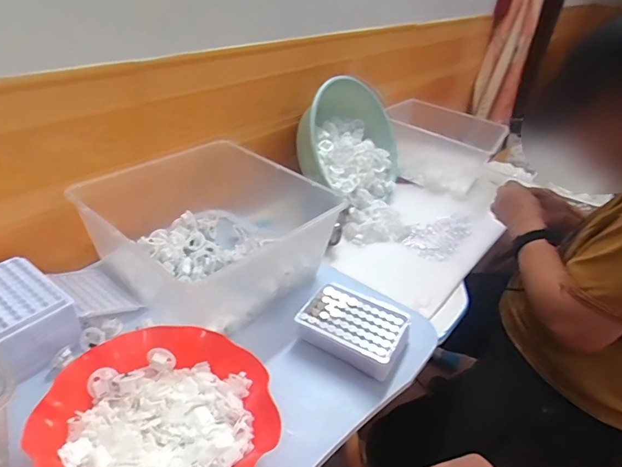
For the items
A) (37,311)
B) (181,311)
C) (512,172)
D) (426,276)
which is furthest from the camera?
(512,172)

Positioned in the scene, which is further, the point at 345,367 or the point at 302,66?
the point at 302,66

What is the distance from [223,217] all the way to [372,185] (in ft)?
1.234

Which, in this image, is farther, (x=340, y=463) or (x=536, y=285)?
(x=340, y=463)

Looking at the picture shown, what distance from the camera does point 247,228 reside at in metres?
0.790

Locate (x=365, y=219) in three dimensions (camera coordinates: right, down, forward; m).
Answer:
(0.112, -0.029, 0.926)

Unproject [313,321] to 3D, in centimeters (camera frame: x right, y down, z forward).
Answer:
(0.3, 11.4, 57.7)

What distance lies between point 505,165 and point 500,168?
19 millimetres

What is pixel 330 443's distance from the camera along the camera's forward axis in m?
0.495

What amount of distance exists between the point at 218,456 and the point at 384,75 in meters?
1.459

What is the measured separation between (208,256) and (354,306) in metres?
0.244

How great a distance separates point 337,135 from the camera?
0.966 metres

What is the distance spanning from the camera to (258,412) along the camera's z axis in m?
0.447

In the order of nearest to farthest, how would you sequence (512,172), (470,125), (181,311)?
1. (181,311)
2. (470,125)
3. (512,172)

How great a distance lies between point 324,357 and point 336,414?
2.93 inches

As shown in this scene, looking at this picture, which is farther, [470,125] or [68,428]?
[470,125]

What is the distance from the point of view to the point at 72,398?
17.30 inches

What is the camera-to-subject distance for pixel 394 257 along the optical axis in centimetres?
88.8

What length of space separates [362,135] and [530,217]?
417 millimetres

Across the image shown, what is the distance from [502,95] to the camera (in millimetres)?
1766

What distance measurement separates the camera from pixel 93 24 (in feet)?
4.495

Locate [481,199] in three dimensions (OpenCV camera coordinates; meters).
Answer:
(0.436, -0.088, 1.163)

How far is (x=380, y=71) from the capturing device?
1.578 metres
